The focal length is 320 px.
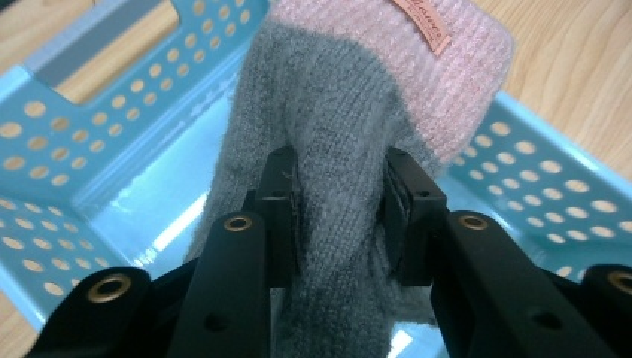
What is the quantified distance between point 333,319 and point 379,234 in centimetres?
2.8

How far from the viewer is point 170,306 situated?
0.066m

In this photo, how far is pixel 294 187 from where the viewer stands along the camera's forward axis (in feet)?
0.288

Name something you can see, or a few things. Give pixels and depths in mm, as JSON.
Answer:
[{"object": "soft grey-and-pink knitted sock", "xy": [351, 112], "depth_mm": 95}]

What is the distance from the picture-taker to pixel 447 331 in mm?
73

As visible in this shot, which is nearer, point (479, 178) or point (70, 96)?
point (479, 178)

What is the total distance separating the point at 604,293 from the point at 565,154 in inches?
4.47

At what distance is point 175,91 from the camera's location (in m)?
0.231

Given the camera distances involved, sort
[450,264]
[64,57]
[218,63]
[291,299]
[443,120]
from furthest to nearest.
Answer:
[218,63], [64,57], [443,120], [291,299], [450,264]

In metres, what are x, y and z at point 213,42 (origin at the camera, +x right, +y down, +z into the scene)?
(-0.073, -0.097, 0.229)

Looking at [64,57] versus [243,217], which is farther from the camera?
[64,57]

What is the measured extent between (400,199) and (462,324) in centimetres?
3.3

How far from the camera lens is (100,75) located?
24.7 centimetres

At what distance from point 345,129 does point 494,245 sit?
0.049 metres

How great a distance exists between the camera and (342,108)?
0.311ft

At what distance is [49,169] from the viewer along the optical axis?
0.195 meters

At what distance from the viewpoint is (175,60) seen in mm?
213

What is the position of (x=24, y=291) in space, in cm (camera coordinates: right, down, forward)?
(-12.5, 4.8, 13.8)
